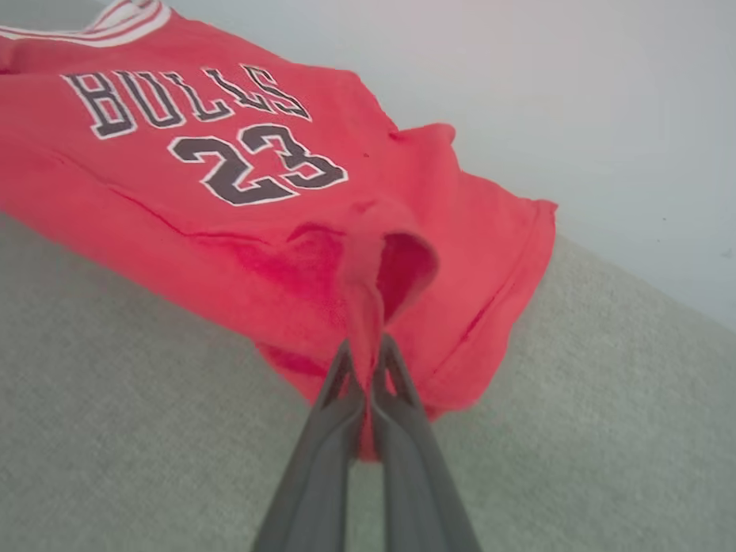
Query: Of point x=516, y=314 and point x=103, y=485, which sits deeper in the scene?
Result: point x=516, y=314
Query: How far is point x=701, y=416 away from point x=621, y=340?
Result: 63 millimeters
Query: How far into the scene is point x=30, y=389, counting from the camera?
Result: 176 millimeters
Query: Need depth of point x=701, y=416 from the camera.
Result: 237 millimeters
Query: Distance, point x=30, y=389 to point x=516, y=314?
Result: 263 millimeters
